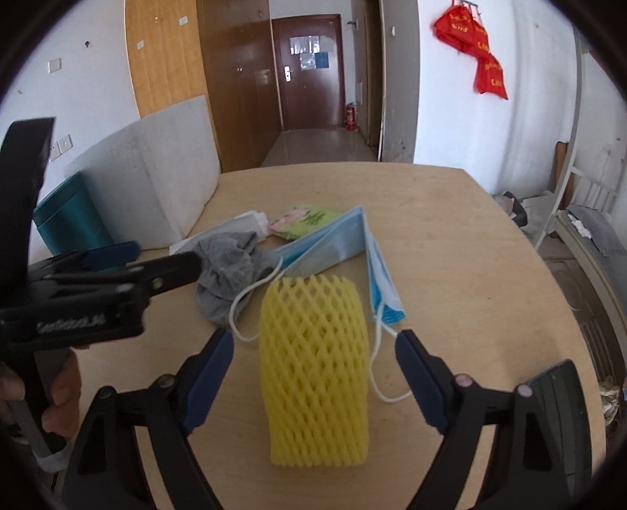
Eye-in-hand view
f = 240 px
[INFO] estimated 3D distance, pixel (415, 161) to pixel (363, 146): 1.545 m
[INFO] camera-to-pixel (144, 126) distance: 0.158 m
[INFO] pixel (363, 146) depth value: 2.639 m
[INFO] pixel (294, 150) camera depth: 2.654 m
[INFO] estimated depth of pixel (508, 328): 0.156 m
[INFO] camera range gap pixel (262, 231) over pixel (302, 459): 0.154 m
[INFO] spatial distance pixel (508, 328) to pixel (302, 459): 0.194 m
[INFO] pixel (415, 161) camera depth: 1.324 m
